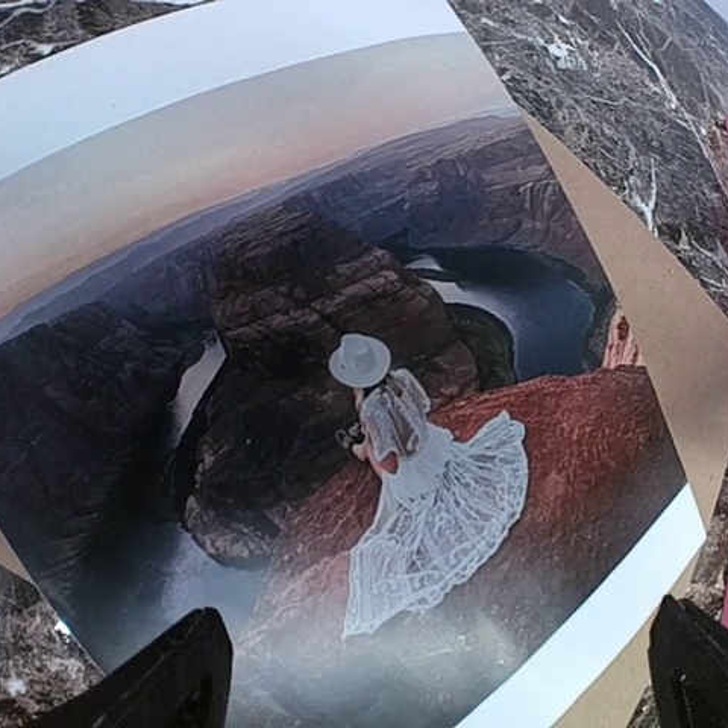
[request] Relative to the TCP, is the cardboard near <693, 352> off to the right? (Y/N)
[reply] Y
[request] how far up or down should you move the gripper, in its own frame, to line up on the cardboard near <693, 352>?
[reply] 29 mm down
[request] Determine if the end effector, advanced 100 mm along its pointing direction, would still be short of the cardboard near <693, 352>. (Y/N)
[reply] Y
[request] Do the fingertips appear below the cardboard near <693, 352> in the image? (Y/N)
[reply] Y
